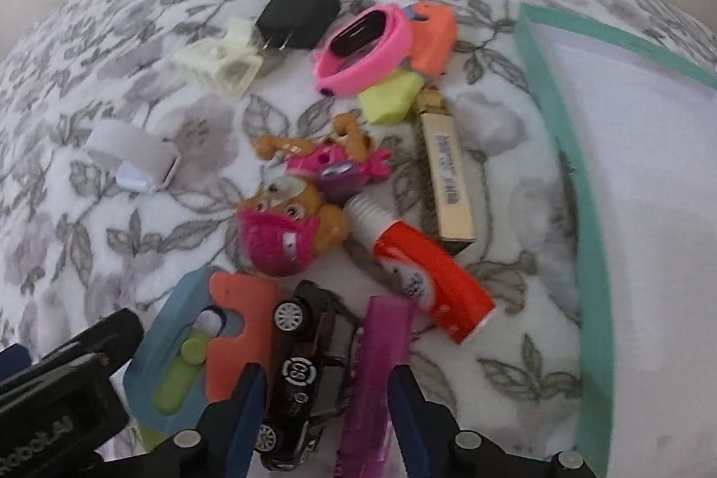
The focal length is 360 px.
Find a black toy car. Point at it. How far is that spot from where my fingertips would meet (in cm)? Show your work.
Where the fingertips would meet: pixel (326, 377), depth ≈ 12.9 cm
Black toy car: pixel (318, 334), depth ≈ 11.8 cm
Forward = object depth − fingertip depth = 11.8 − 12.9 = -1.1 cm
Right of the fingertips ≈ -0.3 cm
Down from the fingertips ≈ -1.8 cm
Total distance = √(forward² + right² + down²) = √((-1.1)² + (-0.3)² + (-1.8)²) = 2.1 cm
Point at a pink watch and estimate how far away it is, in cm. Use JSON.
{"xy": [341, 56], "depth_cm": 18.4}
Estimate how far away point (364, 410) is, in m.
0.129
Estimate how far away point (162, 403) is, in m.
0.117
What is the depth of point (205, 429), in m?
0.080
